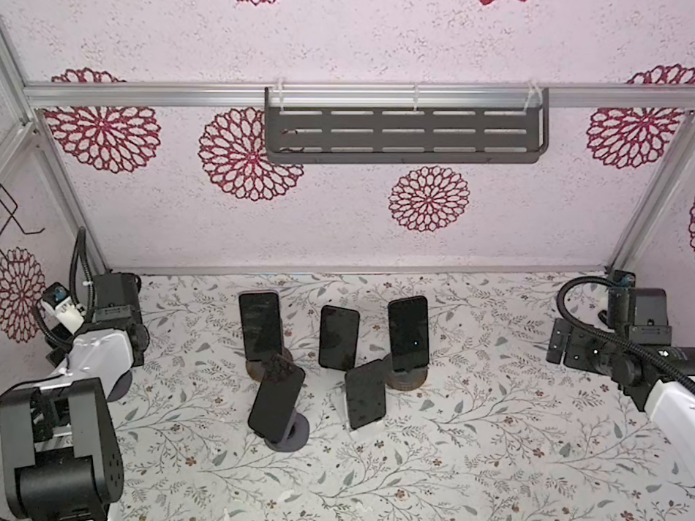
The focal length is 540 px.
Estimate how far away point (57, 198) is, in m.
1.088
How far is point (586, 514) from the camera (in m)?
0.887
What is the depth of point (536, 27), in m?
0.882
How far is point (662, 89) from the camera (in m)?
0.959
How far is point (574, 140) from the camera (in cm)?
104.4
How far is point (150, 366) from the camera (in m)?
1.074
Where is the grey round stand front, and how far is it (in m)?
(297, 432), 0.984 m
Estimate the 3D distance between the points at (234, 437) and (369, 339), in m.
0.335
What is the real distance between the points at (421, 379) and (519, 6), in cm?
65.0
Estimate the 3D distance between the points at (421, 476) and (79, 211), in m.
0.864
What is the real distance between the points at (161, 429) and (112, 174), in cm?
51.5
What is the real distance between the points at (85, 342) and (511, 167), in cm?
84.1
